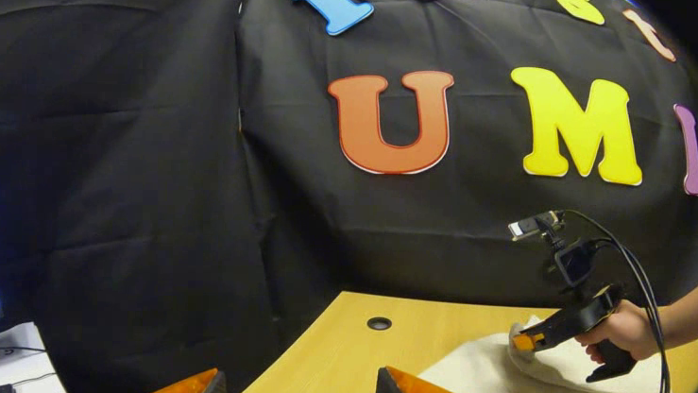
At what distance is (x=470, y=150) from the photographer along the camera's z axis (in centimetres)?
67.2

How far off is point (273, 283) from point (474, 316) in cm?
56.6

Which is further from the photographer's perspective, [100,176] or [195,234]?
[195,234]

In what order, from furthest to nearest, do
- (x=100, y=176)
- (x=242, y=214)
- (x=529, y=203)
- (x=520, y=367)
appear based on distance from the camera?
(x=242, y=214) → (x=529, y=203) → (x=100, y=176) → (x=520, y=367)

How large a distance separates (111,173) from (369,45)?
0.732 metres

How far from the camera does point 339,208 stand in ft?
2.549

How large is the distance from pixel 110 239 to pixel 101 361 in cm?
34.4

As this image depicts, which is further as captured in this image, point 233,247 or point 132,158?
point 233,247

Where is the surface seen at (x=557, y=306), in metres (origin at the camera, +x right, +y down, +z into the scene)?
(0.565, 0.285, 0.606)

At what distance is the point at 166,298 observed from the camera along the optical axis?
582 mm

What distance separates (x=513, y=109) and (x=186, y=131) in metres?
0.787

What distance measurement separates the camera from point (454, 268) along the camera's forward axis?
27.54 inches

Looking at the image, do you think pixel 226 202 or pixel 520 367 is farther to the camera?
pixel 226 202

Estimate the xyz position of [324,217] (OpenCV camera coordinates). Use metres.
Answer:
(-0.064, 0.063, 0.790)

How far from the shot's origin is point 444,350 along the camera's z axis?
44.6cm

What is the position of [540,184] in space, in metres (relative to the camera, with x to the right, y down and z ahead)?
(0.457, -0.054, 0.618)

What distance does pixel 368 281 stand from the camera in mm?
779

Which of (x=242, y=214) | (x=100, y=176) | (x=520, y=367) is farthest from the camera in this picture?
(x=242, y=214)

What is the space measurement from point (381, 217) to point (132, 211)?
1.945 ft

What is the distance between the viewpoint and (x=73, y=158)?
0.439 meters

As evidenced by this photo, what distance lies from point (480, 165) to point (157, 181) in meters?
0.747

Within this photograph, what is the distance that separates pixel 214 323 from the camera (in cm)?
66.9

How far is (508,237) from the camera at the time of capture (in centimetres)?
65.2
